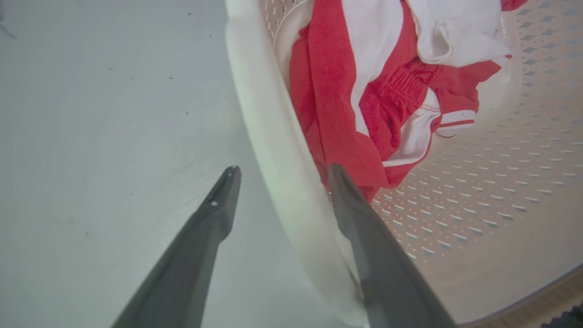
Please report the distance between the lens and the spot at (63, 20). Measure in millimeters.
Roughly 195 millimeters.
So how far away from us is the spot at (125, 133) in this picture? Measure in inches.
Approximately 8.8 inches.
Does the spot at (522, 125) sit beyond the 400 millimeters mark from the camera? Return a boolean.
false
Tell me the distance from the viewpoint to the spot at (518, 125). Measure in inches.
Close to 9.1 inches.
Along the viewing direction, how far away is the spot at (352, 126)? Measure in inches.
Somewhere near 6.5 inches.
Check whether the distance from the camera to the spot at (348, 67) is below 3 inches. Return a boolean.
false
